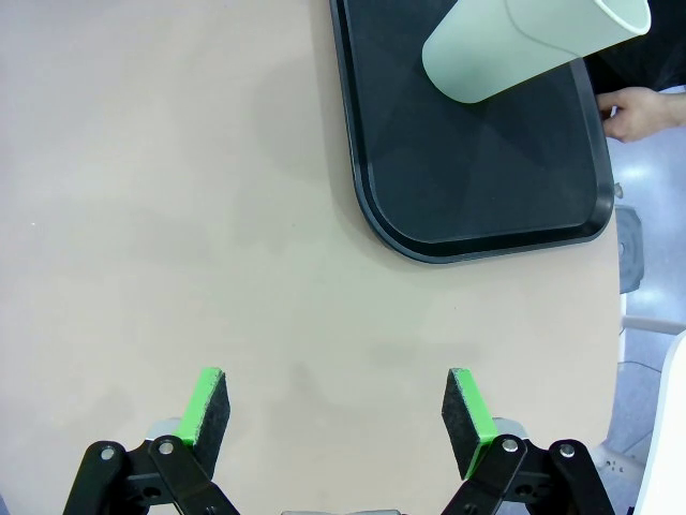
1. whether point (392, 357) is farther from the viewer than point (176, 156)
Yes
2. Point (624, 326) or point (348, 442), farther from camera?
Point (624, 326)
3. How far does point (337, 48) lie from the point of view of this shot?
Roughly 25.0 cm
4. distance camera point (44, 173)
Roughly 21.0 cm
